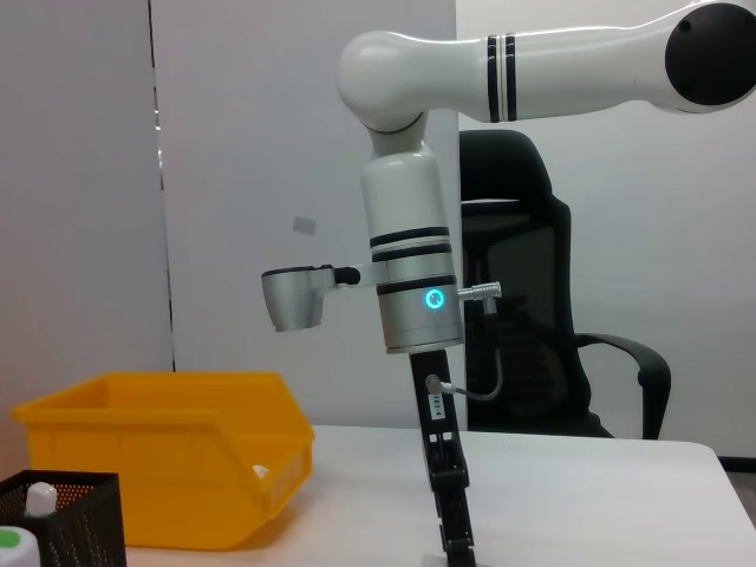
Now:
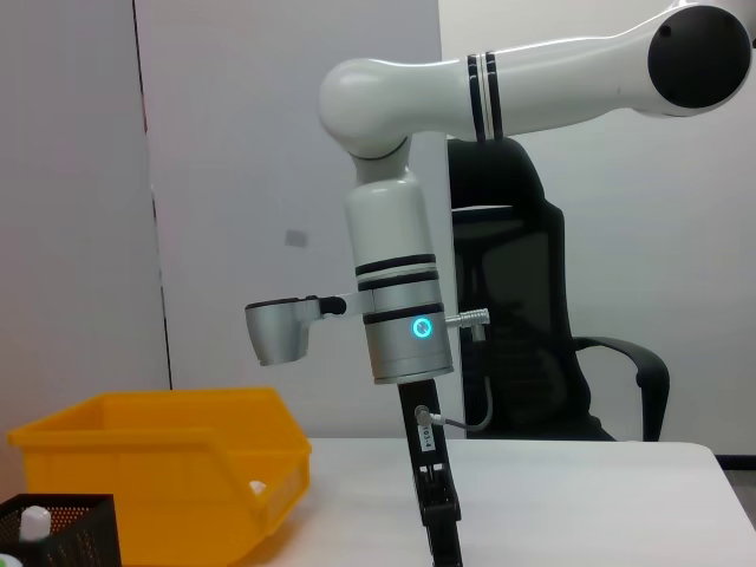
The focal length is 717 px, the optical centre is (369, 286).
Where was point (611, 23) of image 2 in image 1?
[624, 19]
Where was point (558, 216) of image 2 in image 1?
[565, 212]
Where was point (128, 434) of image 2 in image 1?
[133, 414]
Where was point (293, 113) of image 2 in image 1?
[305, 99]
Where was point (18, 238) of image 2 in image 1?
[27, 215]
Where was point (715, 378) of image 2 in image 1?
[716, 379]
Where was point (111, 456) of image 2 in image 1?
[116, 435]
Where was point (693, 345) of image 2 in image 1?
[695, 345]
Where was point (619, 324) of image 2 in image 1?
[622, 322]
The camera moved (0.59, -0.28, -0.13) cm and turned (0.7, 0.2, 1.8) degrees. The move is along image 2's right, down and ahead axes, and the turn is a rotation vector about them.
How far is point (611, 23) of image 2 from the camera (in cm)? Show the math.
Match in image 1: (624, 19)
Lens distortion: small
Corrected for the turn = (624, 19) rotated by (-0.7, -0.2, -1.8) degrees = (612, 21)
Disparity in y = 21 - 23 = -2 px, too small to triangulate
Estimated depth ≈ 241.0 cm
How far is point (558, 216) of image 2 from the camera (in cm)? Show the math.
Match in image 1: (565, 212)
Lens distortion: small
Corrected for the turn = (565, 212) rotated by (-0.7, -0.2, -1.8) degrees = (560, 215)
Disparity in x = 560 - 558 = 2 px, too small to triangulate
Estimated depth ≈ 195.9 cm
